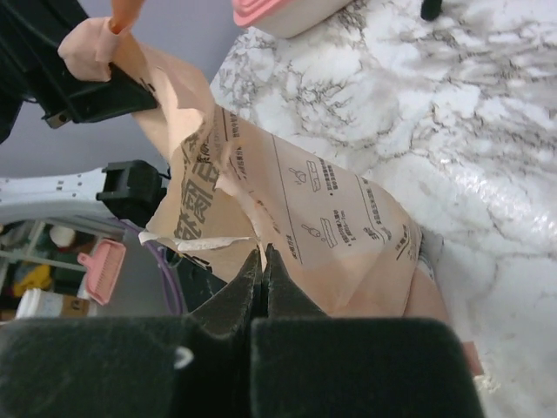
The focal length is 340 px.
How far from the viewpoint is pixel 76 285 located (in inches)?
98.83

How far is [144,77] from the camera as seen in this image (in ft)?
0.750

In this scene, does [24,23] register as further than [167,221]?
Yes

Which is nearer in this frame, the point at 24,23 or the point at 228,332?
the point at 228,332

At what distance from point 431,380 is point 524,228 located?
251mm

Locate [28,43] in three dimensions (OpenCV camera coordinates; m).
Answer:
(-0.184, -0.122, 0.246)

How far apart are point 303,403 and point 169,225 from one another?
0.136 m

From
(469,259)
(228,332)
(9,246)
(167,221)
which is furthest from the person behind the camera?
(9,246)

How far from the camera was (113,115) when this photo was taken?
27.4 cm

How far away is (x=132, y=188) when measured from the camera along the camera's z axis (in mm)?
489

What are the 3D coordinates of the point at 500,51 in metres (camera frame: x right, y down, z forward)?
(0.181, -0.131, 0.278)

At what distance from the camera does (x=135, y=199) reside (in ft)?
1.594

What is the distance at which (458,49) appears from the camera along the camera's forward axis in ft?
1.013

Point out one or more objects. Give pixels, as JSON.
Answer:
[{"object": "bag", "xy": [304, 217]}, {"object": "litter box", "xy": [278, 11]}]

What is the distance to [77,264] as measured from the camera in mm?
2500

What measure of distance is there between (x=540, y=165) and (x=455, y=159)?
5.9cm

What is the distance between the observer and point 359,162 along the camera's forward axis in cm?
35.6

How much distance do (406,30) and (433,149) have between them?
0.154 meters
